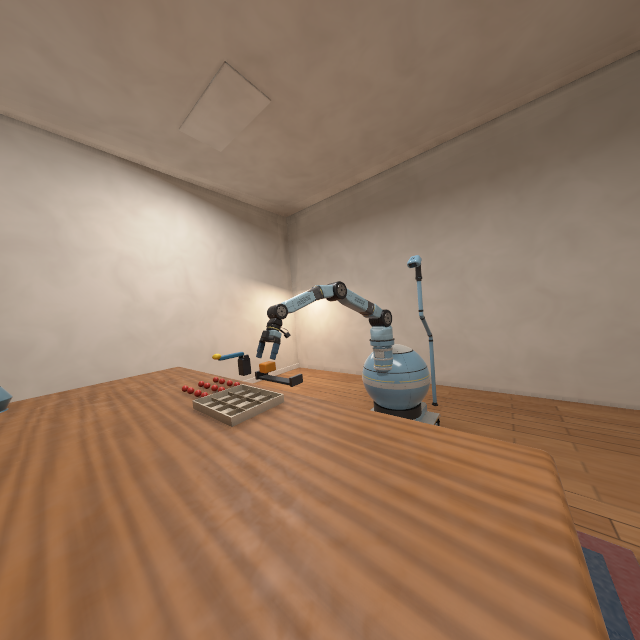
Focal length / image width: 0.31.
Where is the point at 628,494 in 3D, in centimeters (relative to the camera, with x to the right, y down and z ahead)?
(162.0, 91.6, 119.9)

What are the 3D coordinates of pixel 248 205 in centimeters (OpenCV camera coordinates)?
(-120.7, -193.2, 385.4)

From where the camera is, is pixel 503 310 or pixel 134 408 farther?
pixel 503 310

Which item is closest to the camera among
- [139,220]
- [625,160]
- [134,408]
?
[134,408]

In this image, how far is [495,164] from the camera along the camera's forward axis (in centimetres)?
247.4

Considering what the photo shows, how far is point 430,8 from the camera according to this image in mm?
1491

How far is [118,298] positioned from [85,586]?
3.003 metres

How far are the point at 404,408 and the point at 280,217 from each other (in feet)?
13.170

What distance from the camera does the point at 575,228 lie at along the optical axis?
2151 mm

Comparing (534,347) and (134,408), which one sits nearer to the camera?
(134,408)

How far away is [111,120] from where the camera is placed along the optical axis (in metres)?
2.107

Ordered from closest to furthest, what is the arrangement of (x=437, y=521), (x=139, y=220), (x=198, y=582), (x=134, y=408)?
1. (x=198, y=582)
2. (x=437, y=521)
3. (x=134, y=408)
4. (x=139, y=220)

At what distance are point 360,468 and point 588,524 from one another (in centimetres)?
148.3

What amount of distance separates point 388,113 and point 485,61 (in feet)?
2.576

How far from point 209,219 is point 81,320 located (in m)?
1.962

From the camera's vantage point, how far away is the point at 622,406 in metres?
2.059

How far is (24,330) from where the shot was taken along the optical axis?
2010 millimetres

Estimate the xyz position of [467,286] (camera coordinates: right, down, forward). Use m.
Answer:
(1.758, -0.399, 2.722)

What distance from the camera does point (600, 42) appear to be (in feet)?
5.840

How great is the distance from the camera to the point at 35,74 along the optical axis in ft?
5.527

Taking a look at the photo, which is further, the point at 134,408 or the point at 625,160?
the point at 625,160

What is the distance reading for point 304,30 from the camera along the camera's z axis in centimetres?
155.3

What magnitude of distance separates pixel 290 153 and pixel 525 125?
2465mm
